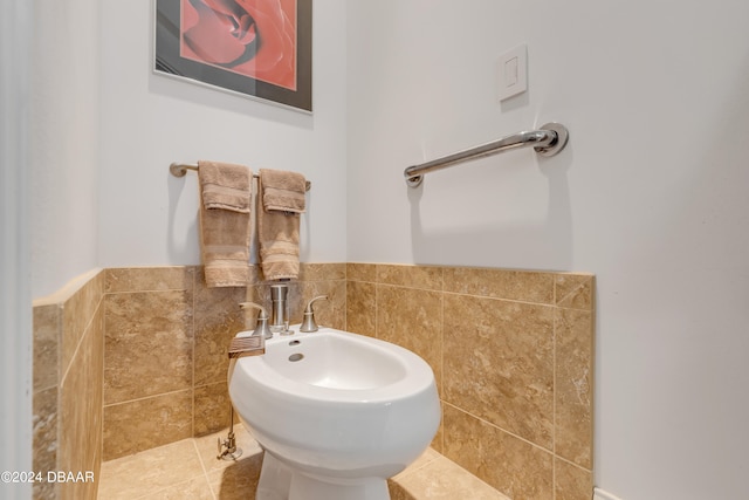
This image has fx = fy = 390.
Prompt: Does the gap between the lens and the white switch cover at (513, 73) exceed 50 cm? Reply YES or NO.
Response: YES

Prompt: How far is the chrome towel bar at (516, 141) to the white switch cover at (513, 73), in cm? Just the number.
Response: 19.2

Prompt: What is the distance between the camera and the beige marble wall tile at (574, 385), in cm? Just the number.
Response: 79.6

Prompt: Which is closest to the camera between the chrome towel bar at (516, 141) and the chrome faucet at (280, 309)?
Response: chrome towel bar

